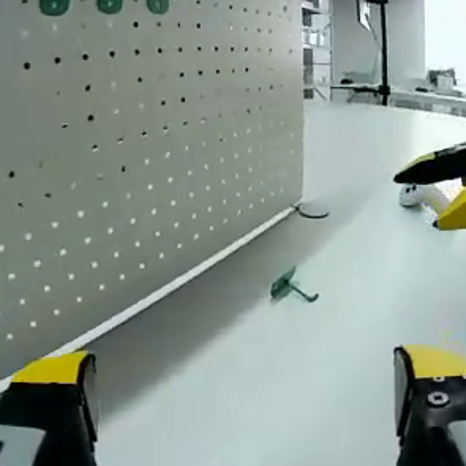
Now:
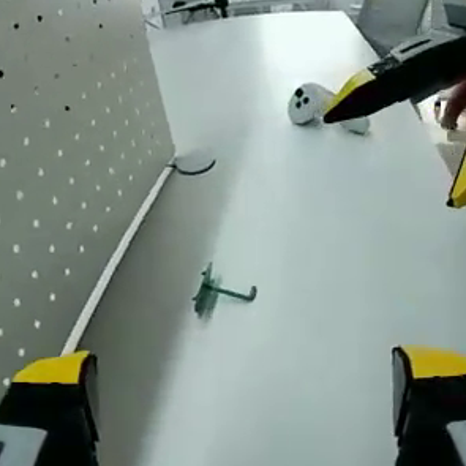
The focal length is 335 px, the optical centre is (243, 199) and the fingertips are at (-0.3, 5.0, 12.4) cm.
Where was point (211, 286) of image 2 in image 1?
[289, 283]
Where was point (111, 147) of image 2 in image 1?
[244, 178]
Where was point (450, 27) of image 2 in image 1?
out of view
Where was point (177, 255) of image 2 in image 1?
[273, 260]
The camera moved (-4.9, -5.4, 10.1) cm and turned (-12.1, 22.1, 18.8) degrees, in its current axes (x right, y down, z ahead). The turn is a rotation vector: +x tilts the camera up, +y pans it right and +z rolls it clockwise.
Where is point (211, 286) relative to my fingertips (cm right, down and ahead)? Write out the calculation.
In image 1: (289, 283)
Lens distortion: small
Corrected for the turn = (289, 283) rotated by (12.1, -22.1, -18.8) degrees = (173, 214)
Disparity in y = 214 - 286 = -72 px
Pixels from centre = 214 - 199 = 15 px
Depth = (focal length * move down - pixels from centre * move ahead) / disparity = (335 * (-5.4) - 15 * 10.1) / (-72) = (-1809 - 151.5) / (-72) = -1960.5 / (-72) = 27.2 cm
Right of the camera ~ -2.7 cm
Down from the camera ~ 7.3 cm
Offset = (right, down, depth) - fingertips = (-2.7, 7.3, 27.2) - (-0.3, 5.0, 12.4) = (-2.4, 2.3, 14.8) cm
If I closed now, would that point be between the fingertips? no
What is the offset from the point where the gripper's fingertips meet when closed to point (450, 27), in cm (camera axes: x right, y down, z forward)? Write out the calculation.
In image 1: out of view, so can't triangulate
Estimated depth ~ 19.0 cm
Right of the camera ~ 15.5 cm
Down from the camera ~ -12.8 cm
Offset = (right, down, depth) - fingertips = (15.5, -12.8, 19.0) - (-0.3, 5.0, 12.4) = (15.8, -17.8, 6.6) cm
If I closed now, would that point be between the fingertips? no
